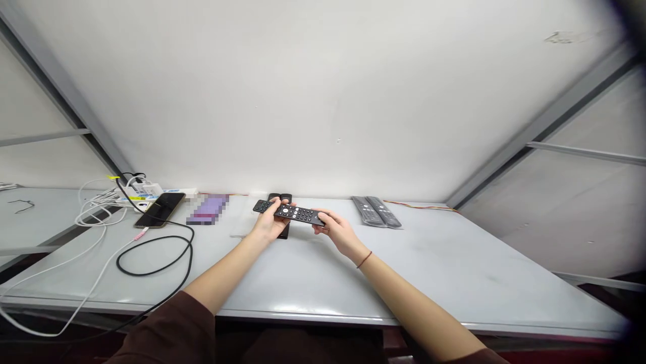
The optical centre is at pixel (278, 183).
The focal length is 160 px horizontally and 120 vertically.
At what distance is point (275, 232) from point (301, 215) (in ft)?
0.241

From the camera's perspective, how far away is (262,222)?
0.341m

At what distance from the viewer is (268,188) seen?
59.6 centimetres

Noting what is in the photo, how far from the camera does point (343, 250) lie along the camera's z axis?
321mm

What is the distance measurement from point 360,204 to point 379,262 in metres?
0.280

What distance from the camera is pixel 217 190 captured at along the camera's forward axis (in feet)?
1.993

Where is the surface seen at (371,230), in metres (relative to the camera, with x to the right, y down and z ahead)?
(0.259, 0.175, 0.446)

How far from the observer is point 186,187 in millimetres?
592

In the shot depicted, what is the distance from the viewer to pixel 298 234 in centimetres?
42.3

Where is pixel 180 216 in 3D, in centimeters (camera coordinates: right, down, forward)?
(-29.0, 13.2, 47.1)

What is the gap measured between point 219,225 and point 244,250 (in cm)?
19.4

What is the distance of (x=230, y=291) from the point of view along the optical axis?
0.270 m

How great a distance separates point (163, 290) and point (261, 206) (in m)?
0.261

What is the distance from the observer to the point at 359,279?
305 millimetres

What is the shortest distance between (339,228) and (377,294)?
0.149 meters

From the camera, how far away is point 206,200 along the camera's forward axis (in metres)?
0.548

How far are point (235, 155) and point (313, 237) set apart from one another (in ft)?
1.383

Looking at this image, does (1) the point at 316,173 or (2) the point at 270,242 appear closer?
(2) the point at 270,242

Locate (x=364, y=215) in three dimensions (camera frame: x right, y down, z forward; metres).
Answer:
(0.253, 0.129, 0.470)
